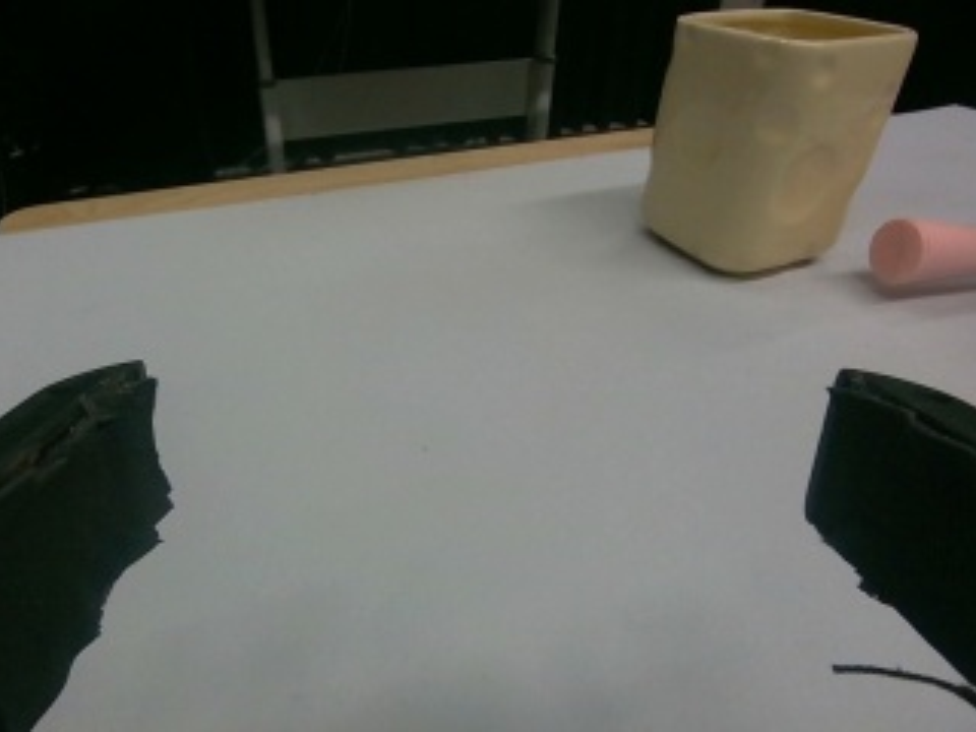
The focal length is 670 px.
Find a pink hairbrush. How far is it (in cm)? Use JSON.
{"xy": [922, 251], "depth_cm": 30.1}
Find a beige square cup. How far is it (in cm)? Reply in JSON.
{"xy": [782, 83], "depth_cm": 27.8}
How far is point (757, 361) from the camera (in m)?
0.28
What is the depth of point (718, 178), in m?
0.32
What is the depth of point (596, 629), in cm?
17.9
